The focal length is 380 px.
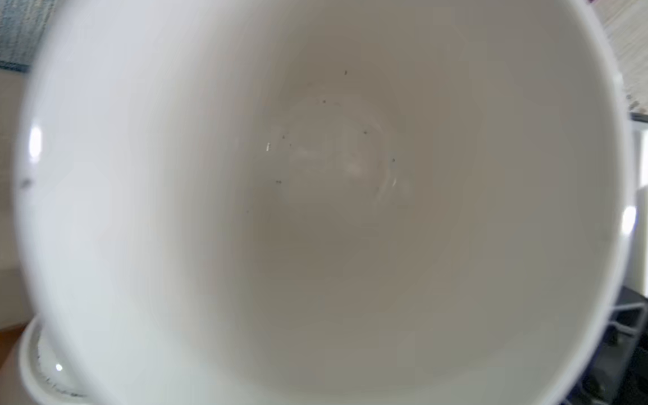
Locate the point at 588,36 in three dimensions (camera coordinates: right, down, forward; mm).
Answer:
(35, -21, 46)

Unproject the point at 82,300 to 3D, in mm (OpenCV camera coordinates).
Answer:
(-33, 12, 55)

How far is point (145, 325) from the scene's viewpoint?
6.1 cm

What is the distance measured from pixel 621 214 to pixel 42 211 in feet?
0.251

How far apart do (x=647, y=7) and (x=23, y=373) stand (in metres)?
0.882

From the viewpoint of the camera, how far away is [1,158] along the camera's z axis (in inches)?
15.56

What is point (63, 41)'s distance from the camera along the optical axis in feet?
0.153

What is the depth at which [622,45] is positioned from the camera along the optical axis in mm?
596

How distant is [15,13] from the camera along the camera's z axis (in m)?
0.426

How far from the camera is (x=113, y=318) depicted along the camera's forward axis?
5.8 centimetres

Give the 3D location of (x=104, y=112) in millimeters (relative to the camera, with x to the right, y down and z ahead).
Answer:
(-32, -13, 55)

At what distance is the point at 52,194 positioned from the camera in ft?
0.172

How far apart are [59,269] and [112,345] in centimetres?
1.2

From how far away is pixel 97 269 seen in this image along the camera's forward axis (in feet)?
0.190

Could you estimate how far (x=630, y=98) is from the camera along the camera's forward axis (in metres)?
0.598
